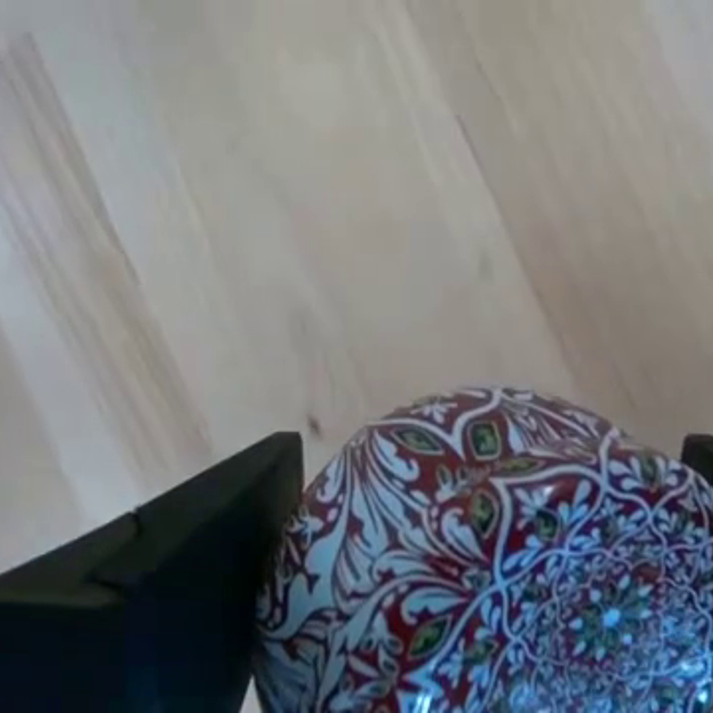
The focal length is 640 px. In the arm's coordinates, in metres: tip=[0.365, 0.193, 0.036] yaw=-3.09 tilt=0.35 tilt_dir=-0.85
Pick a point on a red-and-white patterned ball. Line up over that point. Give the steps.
Red-and-white patterned ball: at (500, 565)
Spot straight below the gripper: (501, 464)
Error right in the image: about 0.005 m
Error up in the image: about -0.001 m
Image right, in the arm's axes = (cos(yaw), sin(yaw)) = (cos(-3.09), sin(-3.09)) = (-0.999, -0.052)
Image up, in the arm's axes = (-sin(yaw), cos(yaw)) = (0.052, -0.999)
Move = error right * image right + error up * image up = 0.005 * (-0.999, -0.052) + (-0.001) * (0.052, -0.999) = (-0.005, 0.001) m
Goal = tip + move = (0.365, 0.193) + (-0.005, 0.001) = (0.360, 0.194) m
Distance to move = sqrt((-0.005)^2 + 0.001^2) = 0.005 m
Lined up already (within 0.02 m)? 0.005 < 0.02, so yes
